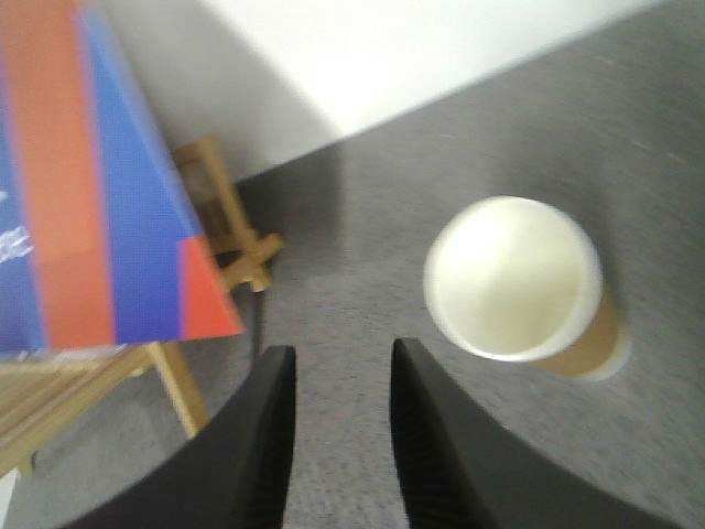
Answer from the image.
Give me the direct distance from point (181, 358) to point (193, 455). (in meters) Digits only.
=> 0.392
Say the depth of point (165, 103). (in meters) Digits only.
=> 0.536
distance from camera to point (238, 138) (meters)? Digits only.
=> 0.582
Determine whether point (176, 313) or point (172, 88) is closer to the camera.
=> point (176, 313)
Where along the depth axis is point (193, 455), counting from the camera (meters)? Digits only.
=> 0.075
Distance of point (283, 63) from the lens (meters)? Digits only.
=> 0.480
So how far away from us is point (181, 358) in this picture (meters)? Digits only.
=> 0.444
